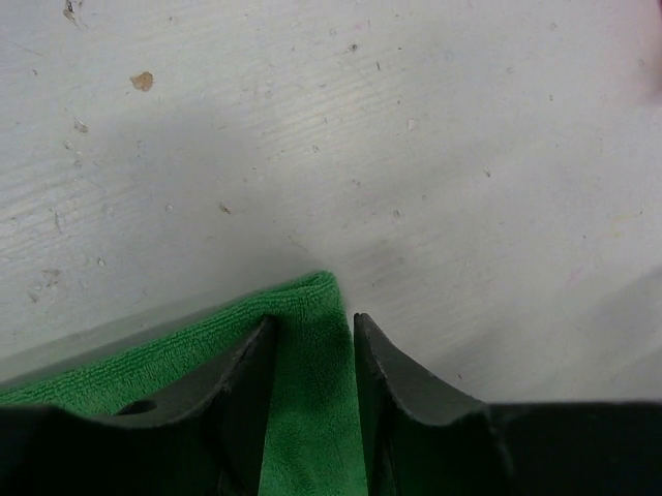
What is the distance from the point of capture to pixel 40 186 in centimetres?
12.5

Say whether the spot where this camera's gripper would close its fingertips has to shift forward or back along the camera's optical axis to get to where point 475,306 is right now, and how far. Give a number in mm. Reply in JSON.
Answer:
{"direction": "forward", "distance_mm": 33}

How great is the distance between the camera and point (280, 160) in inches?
5.67

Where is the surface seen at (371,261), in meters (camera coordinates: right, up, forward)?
(0.014, -0.004, 0.162)

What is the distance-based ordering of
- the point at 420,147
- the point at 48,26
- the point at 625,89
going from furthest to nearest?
the point at 625,89
the point at 420,147
the point at 48,26

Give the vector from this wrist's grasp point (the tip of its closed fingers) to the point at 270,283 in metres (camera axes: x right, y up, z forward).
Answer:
(-0.017, 0.012, 0.004)

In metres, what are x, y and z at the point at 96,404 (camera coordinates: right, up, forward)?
(-0.082, -0.052, 0.136)

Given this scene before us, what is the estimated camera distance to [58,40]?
119 mm

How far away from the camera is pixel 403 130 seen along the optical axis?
15.5 cm

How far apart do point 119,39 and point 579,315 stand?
0.743 ft

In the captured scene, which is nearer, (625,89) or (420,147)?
(420,147)

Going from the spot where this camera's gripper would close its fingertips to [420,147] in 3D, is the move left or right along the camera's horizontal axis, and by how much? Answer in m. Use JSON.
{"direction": "right", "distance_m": 0.041}

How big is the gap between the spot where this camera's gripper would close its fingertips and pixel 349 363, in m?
0.028

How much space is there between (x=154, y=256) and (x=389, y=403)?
0.334ft

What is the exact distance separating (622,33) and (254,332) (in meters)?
0.197

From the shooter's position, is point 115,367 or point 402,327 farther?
point 402,327

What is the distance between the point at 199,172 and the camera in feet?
0.450

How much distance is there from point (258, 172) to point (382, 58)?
6.2 centimetres

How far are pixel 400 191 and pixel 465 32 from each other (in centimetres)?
6.5

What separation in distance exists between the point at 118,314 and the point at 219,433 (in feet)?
0.297

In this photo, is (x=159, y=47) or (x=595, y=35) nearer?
(x=159, y=47)

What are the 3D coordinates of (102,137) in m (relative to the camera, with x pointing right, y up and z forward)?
(-0.075, 0.036, 0.127)

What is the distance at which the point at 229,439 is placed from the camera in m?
0.076

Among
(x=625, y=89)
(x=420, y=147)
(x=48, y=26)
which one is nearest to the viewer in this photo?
(x=48, y=26)

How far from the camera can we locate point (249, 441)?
96 millimetres

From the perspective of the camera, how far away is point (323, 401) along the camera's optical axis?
161mm

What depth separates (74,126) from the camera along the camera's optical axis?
0.124 meters
